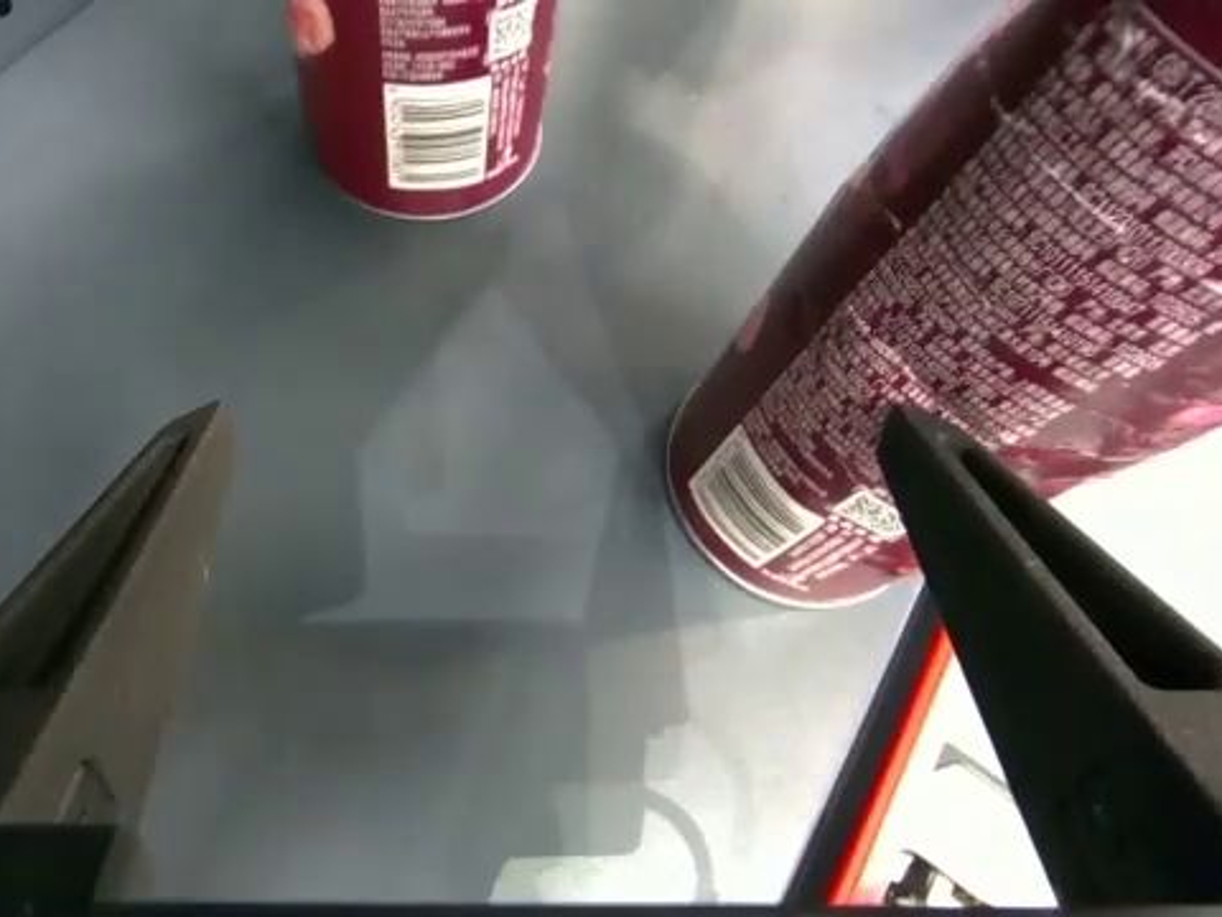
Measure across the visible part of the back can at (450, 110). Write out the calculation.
True span ≈ 6.1 cm
Opposite edges: (304, 110), (540, 110)
Span in the image = 540 - 304 = 236 px
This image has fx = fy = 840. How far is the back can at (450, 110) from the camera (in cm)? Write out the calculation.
Depth = focal length × true span / span in the image = 840 × 6.1 / 236 = 21.7 cm
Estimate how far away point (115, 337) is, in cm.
21.4
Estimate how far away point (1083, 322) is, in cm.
10.0
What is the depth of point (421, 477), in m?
0.205
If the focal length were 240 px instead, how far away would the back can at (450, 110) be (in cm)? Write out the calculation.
Depth = focal length × true span / span in the image = 240 × 6.1 / 236 = 6.2 cm
